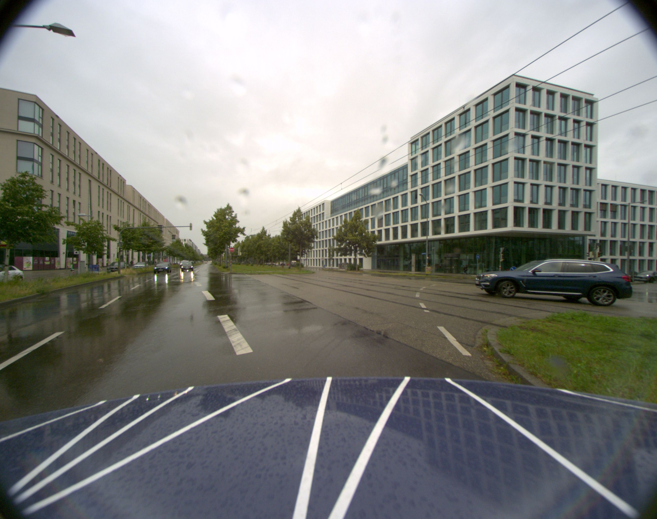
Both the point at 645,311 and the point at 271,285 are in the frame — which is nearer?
the point at 645,311

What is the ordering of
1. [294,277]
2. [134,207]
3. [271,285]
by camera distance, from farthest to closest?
1. [134,207]
2. [294,277]
3. [271,285]

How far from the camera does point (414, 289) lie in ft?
42.8

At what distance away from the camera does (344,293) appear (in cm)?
1113

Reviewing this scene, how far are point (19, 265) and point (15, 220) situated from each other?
115ft

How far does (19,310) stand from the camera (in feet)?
31.3

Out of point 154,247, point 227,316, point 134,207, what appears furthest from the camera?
point 134,207

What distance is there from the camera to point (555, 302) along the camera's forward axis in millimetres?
10098

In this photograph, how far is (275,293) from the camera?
36.9 feet

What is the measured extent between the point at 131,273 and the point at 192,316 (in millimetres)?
29066

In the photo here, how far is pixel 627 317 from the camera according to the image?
7015mm

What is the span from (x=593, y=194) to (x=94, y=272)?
216 feet

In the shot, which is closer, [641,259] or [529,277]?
[529,277]

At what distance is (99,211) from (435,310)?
72631mm

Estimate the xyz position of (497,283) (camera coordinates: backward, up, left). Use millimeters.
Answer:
(-9658, -895, -7013)

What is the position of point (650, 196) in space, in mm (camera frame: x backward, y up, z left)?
(-46496, 13136, -64539)

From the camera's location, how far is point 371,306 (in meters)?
8.13

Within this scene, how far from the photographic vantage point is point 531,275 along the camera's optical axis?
30.4ft

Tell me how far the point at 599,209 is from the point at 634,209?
10696 mm

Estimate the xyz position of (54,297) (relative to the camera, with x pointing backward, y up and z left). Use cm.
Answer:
(-1064, -164, 1271)

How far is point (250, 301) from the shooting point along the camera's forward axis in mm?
9093

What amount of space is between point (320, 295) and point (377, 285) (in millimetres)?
5828
